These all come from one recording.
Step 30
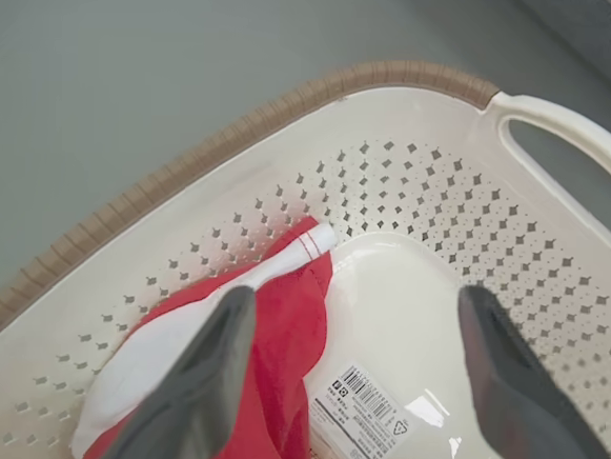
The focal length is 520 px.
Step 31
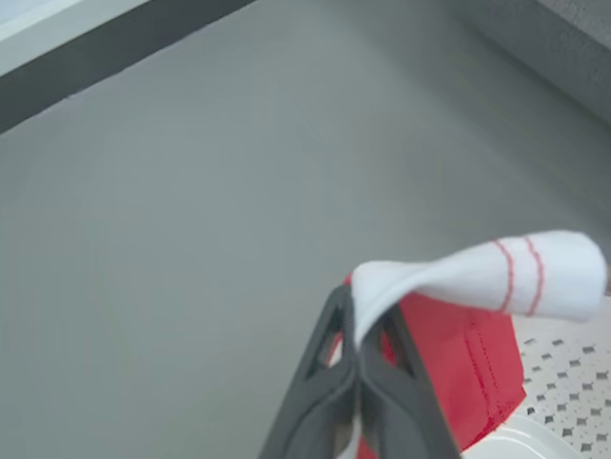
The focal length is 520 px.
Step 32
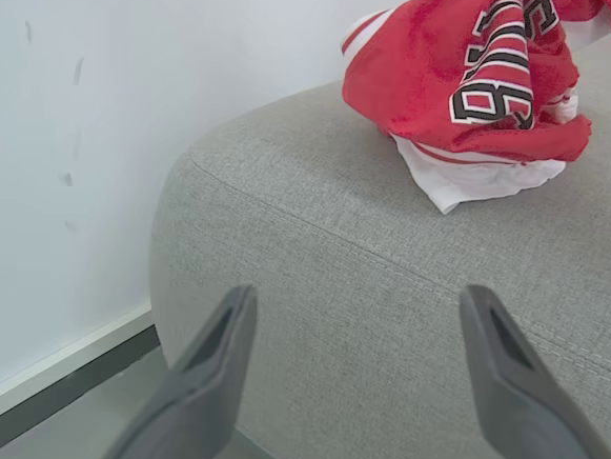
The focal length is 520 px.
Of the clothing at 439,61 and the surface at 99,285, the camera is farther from the surface at 99,285.
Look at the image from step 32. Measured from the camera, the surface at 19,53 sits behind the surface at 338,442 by 82 mm.
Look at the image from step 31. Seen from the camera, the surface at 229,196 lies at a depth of 373 mm.
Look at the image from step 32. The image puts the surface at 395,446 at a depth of 312 mm.
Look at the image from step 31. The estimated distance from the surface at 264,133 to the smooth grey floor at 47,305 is 193 mm.
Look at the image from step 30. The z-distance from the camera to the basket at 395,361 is 327 mm.
